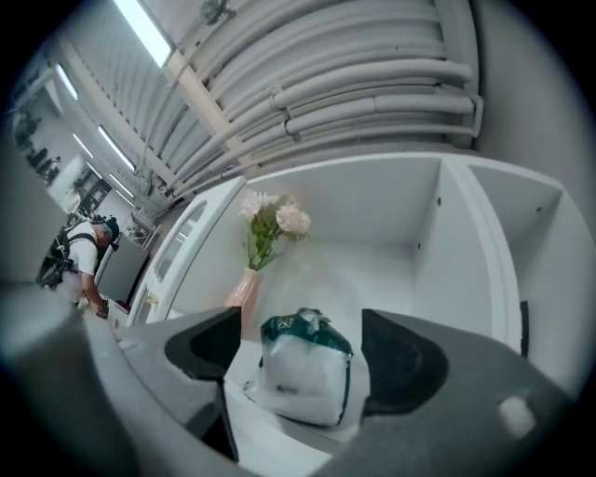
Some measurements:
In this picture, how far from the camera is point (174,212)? 2.263 m from the camera.
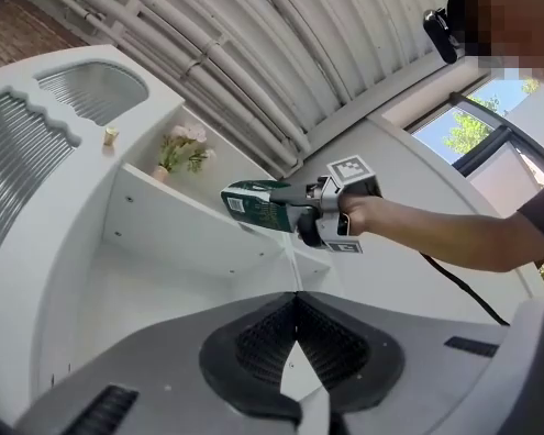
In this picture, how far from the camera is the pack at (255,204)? 0.326 m from the camera.
